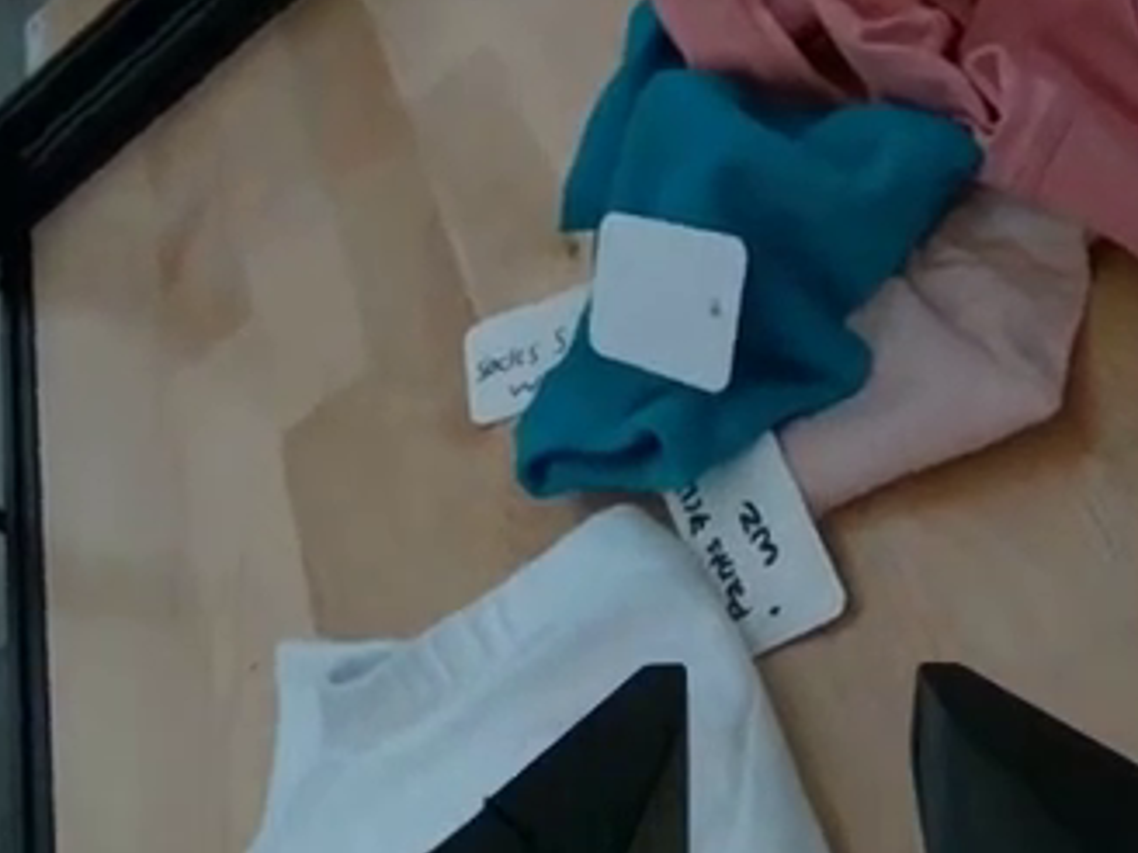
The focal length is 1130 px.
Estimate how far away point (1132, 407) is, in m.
0.254
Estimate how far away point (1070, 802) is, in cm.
7.5
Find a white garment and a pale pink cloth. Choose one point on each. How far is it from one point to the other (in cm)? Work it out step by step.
White garment: pixel (418, 719), depth: about 28.1 cm
Pale pink cloth: pixel (973, 320), depth: about 26.4 cm
Offset across the image: about 16.6 cm
Depth offset = 28.1 - 26.4 = 1.7 cm
Distance = sqrt(offset across the image^2 + depth offset^2) = sqrt(16.6^2 + 1.7^2) = 16.7 cm
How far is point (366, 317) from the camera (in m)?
0.397
